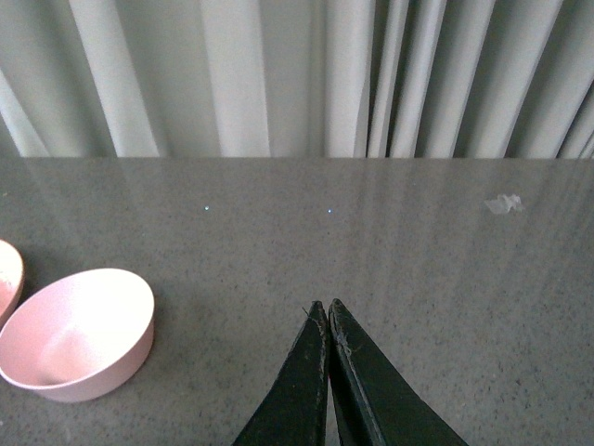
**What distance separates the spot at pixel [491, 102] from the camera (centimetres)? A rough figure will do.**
About 59cm from the camera.

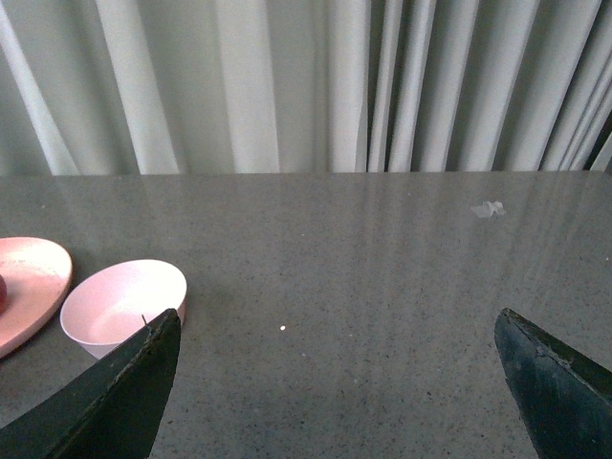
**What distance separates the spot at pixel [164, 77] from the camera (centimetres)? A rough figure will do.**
About 64cm from the camera.

